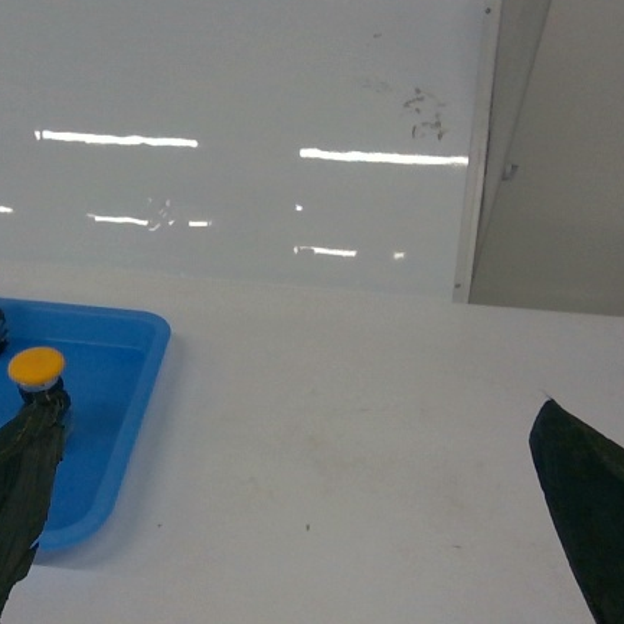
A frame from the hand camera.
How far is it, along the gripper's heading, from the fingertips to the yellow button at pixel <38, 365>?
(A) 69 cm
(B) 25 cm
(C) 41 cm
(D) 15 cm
B

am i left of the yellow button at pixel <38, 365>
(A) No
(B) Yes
A

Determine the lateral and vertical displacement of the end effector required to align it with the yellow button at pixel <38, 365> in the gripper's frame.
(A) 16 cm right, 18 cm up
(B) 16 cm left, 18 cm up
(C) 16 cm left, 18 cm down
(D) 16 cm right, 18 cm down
C

